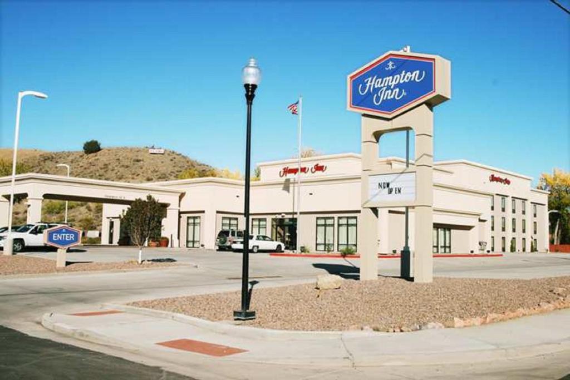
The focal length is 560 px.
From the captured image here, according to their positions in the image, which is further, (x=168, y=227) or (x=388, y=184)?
(x=168, y=227)

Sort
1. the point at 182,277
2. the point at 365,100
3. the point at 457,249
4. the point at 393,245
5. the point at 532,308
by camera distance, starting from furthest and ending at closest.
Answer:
the point at 457,249, the point at 393,245, the point at 182,277, the point at 365,100, the point at 532,308

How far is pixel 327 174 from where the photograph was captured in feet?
176

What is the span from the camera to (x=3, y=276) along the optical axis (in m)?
20.9

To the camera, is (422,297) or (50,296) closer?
(422,297)

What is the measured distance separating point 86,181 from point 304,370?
133ft

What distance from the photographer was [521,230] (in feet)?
232

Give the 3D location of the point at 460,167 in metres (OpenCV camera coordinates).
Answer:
(19.20, -2.50, 60.88)

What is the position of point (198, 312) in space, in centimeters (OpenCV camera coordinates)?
(-201, 286, 1290)

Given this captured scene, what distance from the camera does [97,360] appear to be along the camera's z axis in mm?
8500

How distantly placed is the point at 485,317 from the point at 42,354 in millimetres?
8557

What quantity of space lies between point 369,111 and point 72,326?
1232 cm

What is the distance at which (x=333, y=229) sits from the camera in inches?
1821

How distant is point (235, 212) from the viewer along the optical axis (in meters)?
52.4

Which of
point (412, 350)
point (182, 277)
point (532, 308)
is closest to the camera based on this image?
point (412, 350)

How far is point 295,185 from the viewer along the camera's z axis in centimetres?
4947

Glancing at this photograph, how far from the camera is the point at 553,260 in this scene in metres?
48.6

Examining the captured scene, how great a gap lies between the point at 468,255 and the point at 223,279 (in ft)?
104

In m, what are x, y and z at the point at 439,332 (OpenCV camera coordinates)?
(2.94, 2.72, 10.58)

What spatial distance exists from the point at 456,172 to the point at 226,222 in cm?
2653

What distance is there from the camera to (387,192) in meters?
18.6

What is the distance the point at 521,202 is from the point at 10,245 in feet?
200

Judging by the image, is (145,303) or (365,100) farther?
(365,100)
